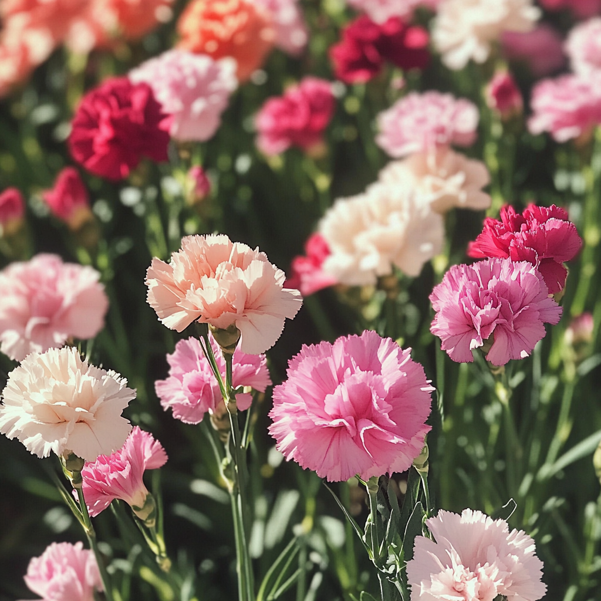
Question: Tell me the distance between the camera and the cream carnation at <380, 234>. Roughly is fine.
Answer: 0.60 m.

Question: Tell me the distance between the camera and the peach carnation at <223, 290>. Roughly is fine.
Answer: 0.41 m.

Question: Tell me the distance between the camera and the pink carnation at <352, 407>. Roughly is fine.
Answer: 0.41 m.

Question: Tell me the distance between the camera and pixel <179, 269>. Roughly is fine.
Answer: 0.42 m.

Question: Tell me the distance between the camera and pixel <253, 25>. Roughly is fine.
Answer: 0.82 m.

